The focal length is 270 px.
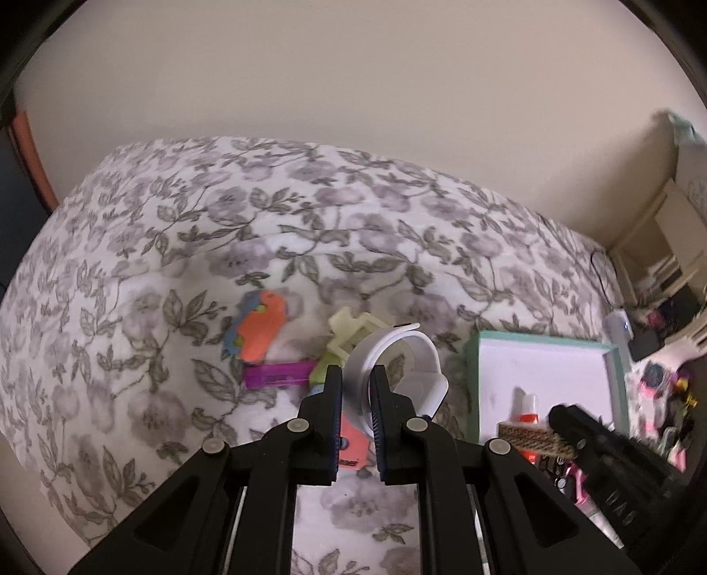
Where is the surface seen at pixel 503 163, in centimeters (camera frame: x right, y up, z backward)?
(28.3, 26.2, -40.0)

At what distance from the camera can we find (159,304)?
0.248m

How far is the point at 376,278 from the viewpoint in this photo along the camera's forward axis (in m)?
0.297

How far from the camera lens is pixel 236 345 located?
0.223 meters

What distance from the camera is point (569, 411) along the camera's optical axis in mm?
120

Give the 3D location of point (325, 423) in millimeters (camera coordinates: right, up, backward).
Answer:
(-9, -38, -81)

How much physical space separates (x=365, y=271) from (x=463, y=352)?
13.8 cm

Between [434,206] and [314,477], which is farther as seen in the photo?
[434,206]

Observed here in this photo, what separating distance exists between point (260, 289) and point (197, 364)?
0.102 metres

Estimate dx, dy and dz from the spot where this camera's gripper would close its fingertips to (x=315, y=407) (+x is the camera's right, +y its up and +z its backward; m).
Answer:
(-0.013, -0.001, 0.041)

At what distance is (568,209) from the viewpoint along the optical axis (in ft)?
1.423

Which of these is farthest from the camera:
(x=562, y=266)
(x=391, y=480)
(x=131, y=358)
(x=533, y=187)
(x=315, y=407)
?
(x=533, y=187)

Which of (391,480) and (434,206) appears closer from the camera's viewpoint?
(391,480)

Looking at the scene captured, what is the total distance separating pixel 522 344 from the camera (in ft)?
0.865

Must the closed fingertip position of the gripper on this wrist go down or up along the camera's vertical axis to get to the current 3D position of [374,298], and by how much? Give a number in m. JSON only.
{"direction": "up", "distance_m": 0.040}

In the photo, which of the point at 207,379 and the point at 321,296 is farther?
the point at 321,296

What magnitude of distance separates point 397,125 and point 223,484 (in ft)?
1.650

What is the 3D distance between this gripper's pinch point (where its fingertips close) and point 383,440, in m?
0.058

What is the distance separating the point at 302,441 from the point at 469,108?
499 millimetres

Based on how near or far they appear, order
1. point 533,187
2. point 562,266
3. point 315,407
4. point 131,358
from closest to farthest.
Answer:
point 315,407
point 131,358
point 562,266
point 533,187

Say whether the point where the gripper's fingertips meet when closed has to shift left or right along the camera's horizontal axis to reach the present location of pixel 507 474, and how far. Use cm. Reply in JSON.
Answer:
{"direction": "right", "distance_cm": 4.0}

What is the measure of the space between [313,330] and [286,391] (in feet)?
0.211

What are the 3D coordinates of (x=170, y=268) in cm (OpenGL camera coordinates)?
(-21.0, 4.1, -26.1)

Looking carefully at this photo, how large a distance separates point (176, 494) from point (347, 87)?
0.510 meters

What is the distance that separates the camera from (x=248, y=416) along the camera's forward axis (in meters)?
0.212

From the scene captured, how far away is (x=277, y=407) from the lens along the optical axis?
0.723 feet

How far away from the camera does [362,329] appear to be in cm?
24.1
